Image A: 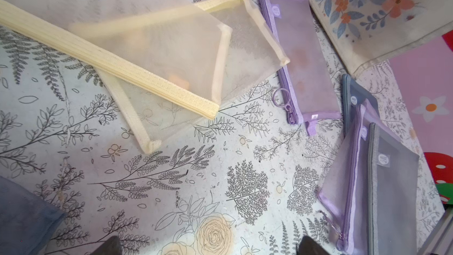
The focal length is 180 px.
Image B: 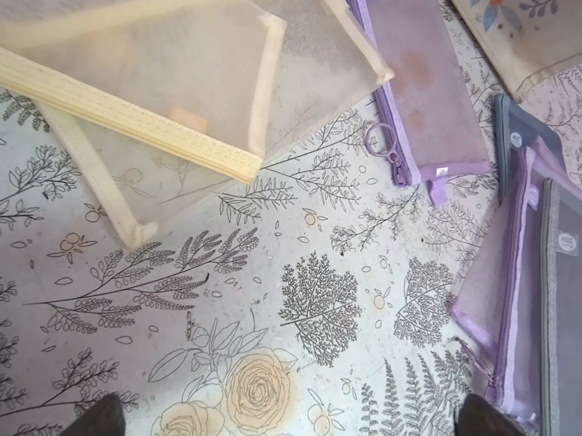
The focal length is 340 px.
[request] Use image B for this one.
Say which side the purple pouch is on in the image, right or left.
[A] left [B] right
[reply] [B] right
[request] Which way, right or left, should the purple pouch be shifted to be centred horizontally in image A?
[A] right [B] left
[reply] [B] left
